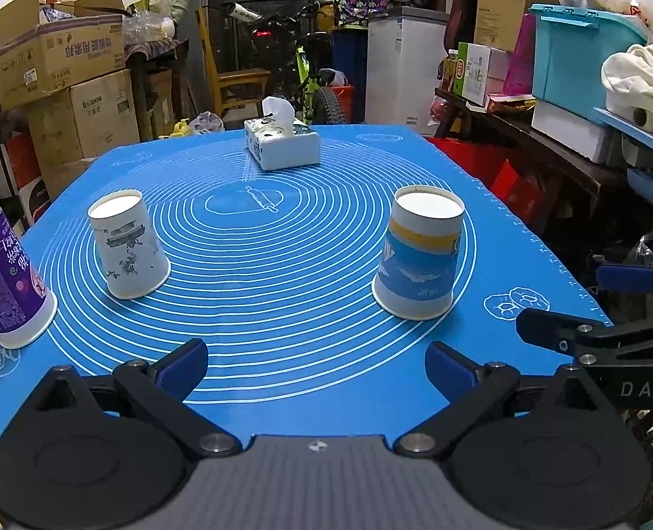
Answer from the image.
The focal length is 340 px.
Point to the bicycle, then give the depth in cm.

column 309, row 69, 114 cm

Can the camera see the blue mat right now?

yes

